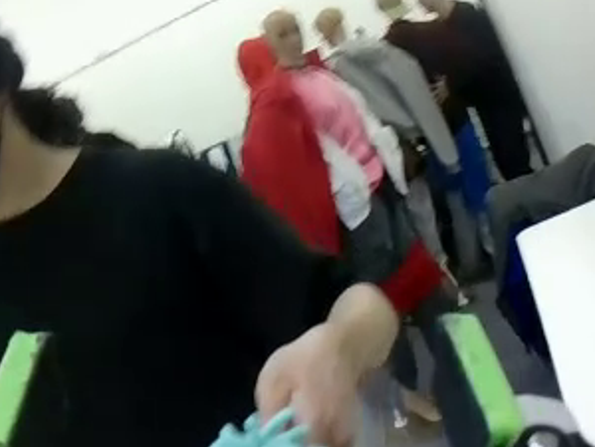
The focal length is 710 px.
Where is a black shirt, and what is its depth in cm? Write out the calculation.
Pixel: (165, 281)
Endpoints: (0, 222), (229, 421)
Size in the image = √((229 - 0)² + (421 - 222)²) = 303 px
True size ≈ 34.2 cm
Depth = focal length · true size / size in the image = 710 · 34.2 / 303 = 80.1 cm
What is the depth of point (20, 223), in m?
0.785
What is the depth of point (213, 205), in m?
0.783
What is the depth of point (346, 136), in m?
2.406
